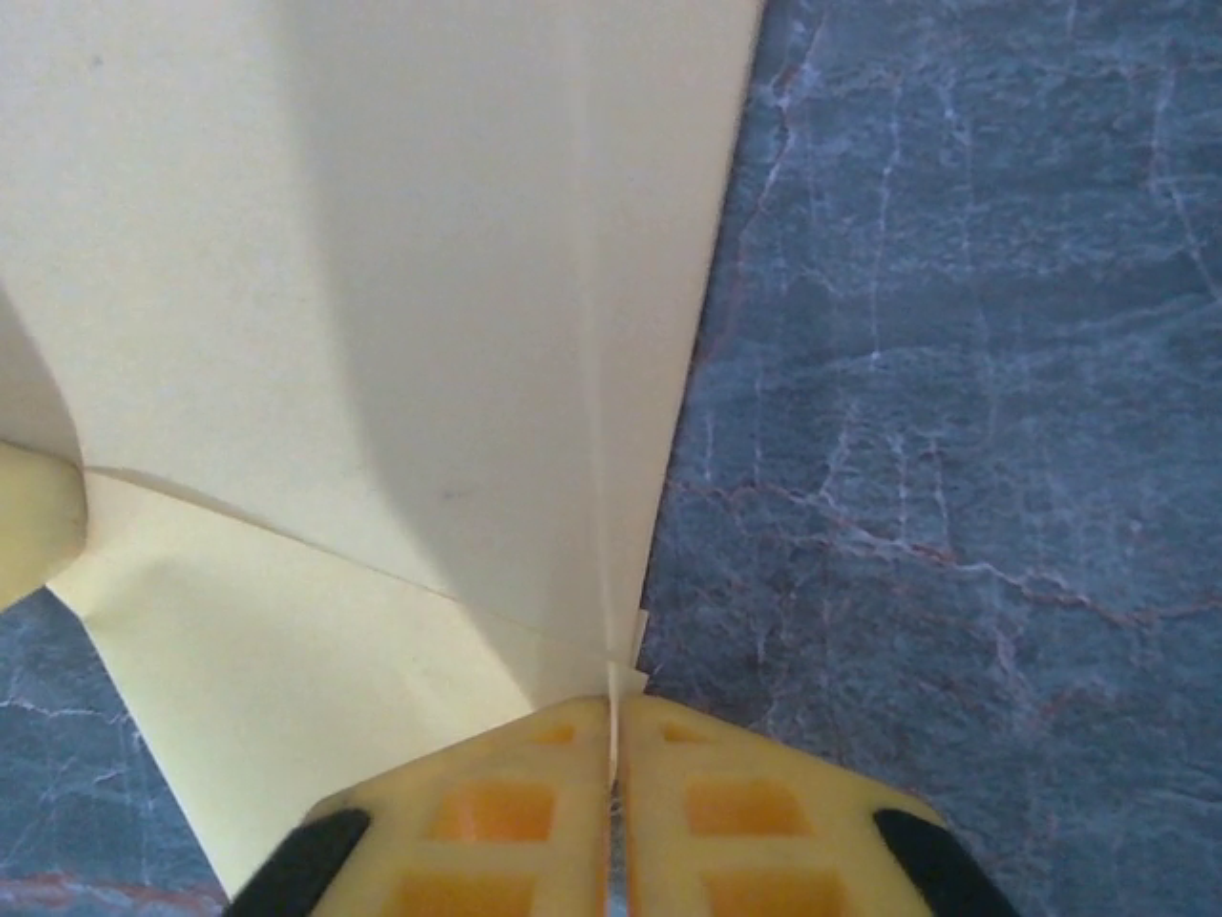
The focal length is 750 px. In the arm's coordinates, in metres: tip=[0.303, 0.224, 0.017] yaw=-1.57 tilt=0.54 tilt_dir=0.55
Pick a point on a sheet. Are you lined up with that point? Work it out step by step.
Sheet: pixel (382, 249)
Where the gripper would land: (623, 731)
Error right in the image ≈ -0.030 m
Error up in the image ≈ 0.062 m
Image right, in the arm's axes = (cos(yaw), sin(yaw)) = (cos(-1.57), sin(-1.57)) = (0.001, -1.000)
Image up, in the arm's axes = (-sin(yaw), cos(yaw)) = (1.000, 0.001)
Move = error right × image right + error up × image up = -0.030 × (0.001, -1.000) + 0.062 × (1.000, 0.001) = (0.062, 0.030) m
New position = tip + move = (0.303, 0.224) + (0.062, 0.030) = (0.365, 0.254) m
Distance to move = √(0.062² + 0.030²) = 0.069 m
Lined up (within 0.02 m)? 0.069 ≥ 0.02, so no
